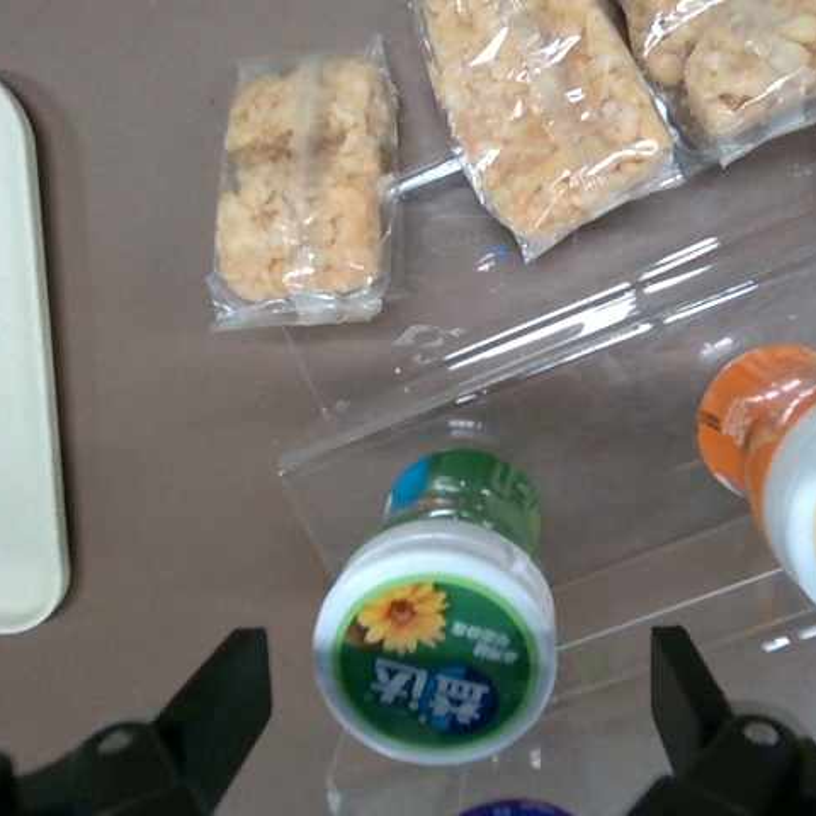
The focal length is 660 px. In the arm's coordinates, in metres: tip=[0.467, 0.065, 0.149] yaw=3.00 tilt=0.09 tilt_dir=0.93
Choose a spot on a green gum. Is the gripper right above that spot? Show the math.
Green gum: pixel (437, 638)
Spot straight below the gripper: (466, 633)
Error right in the image ≈ -0.005 m
Error up in the image ≈ 0.005 m
Image right, in the arm's axes = (cos(yaw), sin(yaw)) = (cos(3.00), sin(3.00)) = (-0.990, 0.141)
Image up, in the arm's axes = (-sin(yaw), cos(yaw)) = (-0.141, -0.990)
Move = error right × image right + error up × image up = -0.005 × (-0.990, 0.141) + 0.005 × (-0.141, -0.990) = (0.004, -0.006) m
Goal = tip + move = (0.467, 0.065) + (0.004, -0.006) = (0.471, 0.059) m
Distance to move = √(0.004² + (-0.006)²) = 0.007 m
Lined up (within 0.02 m)? 0.007 < 0.02, so yes
